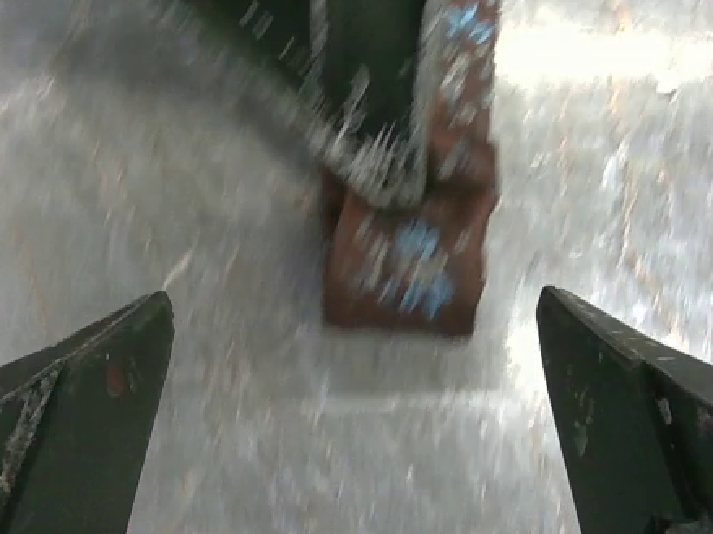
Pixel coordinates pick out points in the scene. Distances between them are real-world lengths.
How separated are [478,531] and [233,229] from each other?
0.118 m

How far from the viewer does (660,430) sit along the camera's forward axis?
3.57 inches

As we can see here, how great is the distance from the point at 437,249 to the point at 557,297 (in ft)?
0.095

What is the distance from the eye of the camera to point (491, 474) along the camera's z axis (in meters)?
0.195

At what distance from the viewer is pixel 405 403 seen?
0.627 ft

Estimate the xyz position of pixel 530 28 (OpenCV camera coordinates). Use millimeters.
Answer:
(49, -67, 174)

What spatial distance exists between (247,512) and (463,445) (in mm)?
68

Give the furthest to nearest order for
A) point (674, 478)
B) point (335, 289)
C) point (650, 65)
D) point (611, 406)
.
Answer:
point (650, 65), point (335, 289), point (611, 406), point (674, 478)

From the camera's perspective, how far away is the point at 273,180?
18.0cm

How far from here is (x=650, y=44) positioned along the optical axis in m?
0.175

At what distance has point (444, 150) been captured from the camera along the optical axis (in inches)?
6.28

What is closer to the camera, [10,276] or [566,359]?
[566,359]

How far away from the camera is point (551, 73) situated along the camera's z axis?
0.578 ft

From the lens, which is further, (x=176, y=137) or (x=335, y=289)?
(x=176, y=137)

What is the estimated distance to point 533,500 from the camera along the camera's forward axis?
0.645ft

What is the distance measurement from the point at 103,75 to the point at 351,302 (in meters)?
0.096

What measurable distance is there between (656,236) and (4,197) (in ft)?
0.618

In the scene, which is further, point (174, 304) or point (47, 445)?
point (174, 304)

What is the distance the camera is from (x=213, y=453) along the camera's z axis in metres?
0.193

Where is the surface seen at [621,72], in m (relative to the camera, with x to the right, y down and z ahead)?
(0.075, -0.055, 0.176)

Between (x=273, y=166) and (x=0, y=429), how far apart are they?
11.2cm

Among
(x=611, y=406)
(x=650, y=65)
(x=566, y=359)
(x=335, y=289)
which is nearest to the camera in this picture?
(x=611, y=406)

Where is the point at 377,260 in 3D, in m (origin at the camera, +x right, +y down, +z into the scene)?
(0.005, -0.002, 0.150)
